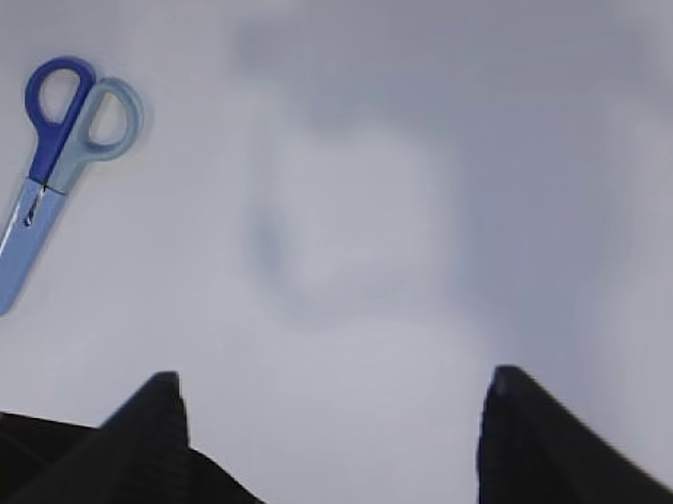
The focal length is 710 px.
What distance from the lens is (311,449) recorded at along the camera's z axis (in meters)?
0.330

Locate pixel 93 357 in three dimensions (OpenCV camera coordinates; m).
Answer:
(-0.112, 0.049, 0.332)

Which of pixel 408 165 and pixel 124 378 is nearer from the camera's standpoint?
pixel 408 165

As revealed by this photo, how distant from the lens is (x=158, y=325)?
32.7cm

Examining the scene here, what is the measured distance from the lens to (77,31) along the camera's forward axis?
31.1 cm

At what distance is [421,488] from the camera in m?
0.328

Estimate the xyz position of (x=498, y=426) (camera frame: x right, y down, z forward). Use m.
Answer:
(0.024, 0.026, 0.108)

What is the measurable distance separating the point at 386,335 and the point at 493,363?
0.158 ft

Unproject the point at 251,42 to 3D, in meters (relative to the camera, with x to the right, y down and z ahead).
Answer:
(-0.036, -0.089, 0.305)

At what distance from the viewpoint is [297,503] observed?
335 mm

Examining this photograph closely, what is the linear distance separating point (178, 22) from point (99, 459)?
0.830 feet

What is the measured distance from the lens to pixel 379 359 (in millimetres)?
321

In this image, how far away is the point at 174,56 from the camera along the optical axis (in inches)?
12.15

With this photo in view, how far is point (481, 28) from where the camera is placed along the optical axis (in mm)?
295

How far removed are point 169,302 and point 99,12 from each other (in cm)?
13.0

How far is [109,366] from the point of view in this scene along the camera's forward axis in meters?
0.332

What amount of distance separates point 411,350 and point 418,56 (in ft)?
0.418

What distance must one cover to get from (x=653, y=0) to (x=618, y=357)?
148 millimetres

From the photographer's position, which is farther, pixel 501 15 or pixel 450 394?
pixel 450 394

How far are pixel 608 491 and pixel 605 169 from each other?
0.241 m
